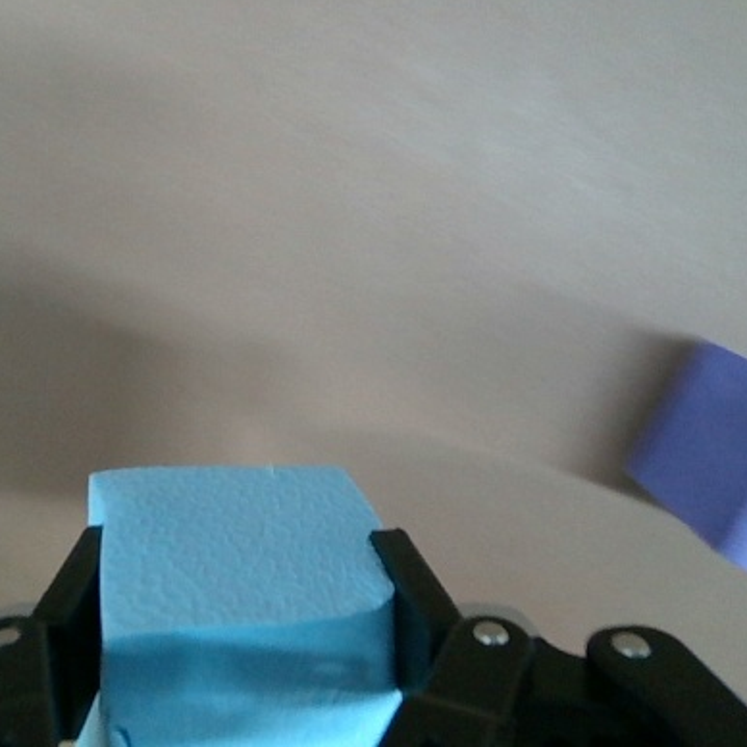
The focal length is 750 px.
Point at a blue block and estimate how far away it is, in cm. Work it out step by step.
Pixel: (245, 582)
Edge pixels: (101, 607), (391, 607)
Span in the image = 391 - 101 = 290 px
Physical span ≈ 5.1 cm
Depth = focal length * physical span / span in the image = 750 * 5.1 / 290 = 13.2 cm
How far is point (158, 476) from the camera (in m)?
0.169
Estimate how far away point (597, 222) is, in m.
0.257
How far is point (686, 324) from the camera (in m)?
0.270
